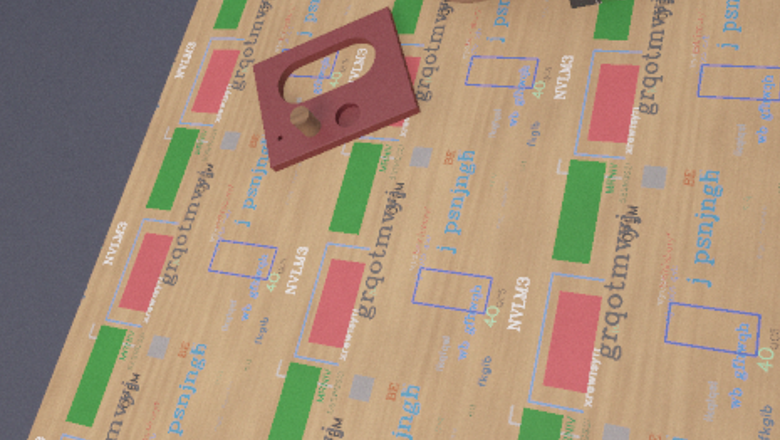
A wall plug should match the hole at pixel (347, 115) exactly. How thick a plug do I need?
~2.1 centimetres.
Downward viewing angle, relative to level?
~59°.
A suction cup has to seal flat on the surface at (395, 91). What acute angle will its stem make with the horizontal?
~90°.
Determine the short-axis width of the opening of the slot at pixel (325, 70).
~4.0 centimetres.
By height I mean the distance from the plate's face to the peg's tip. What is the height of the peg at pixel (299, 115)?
~2.0 centimetres.
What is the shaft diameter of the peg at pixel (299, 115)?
~1.6 centimetres.
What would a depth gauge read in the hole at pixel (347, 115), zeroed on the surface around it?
~0.7 centimetres.
